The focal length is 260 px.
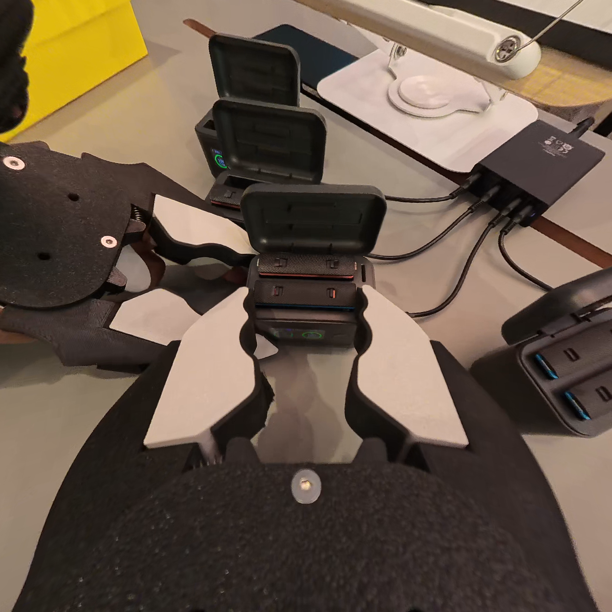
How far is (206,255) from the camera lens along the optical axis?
0.16m

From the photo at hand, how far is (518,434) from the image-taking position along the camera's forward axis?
62 mm

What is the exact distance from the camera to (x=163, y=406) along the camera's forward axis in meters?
0.07

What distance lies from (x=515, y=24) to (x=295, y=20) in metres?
0.40

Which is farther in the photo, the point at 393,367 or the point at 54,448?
the point at 54,448

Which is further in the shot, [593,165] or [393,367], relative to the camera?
[593,165]

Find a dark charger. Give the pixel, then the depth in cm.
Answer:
(331, 338), 16.4 cm

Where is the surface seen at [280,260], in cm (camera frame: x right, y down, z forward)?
(-1.5, -2.7, 15.1)

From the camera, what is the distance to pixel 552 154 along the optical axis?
230mm

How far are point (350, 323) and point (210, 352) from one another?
3.10 inches

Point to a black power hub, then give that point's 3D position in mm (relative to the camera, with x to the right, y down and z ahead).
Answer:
(536,169), at (200, -119, 223)

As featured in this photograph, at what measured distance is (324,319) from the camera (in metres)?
0.14

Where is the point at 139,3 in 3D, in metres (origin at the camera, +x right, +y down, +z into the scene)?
(-0.279, -0.509, 0.431)

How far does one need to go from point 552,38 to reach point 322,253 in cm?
17.7

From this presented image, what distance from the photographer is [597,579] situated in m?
0.13

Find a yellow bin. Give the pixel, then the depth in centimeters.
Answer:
(83,49), 29.9 centimeters

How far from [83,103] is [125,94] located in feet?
0.16

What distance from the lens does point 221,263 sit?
8.44 inches

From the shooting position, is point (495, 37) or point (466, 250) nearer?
point (495, 37)

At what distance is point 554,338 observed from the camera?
0.14 m
